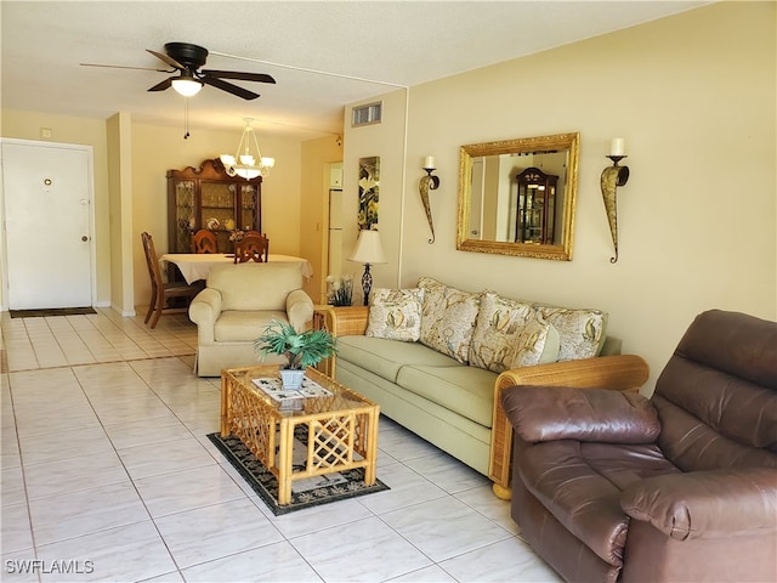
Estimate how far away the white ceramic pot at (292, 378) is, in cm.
300.2
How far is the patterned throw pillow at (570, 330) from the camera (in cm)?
309.4
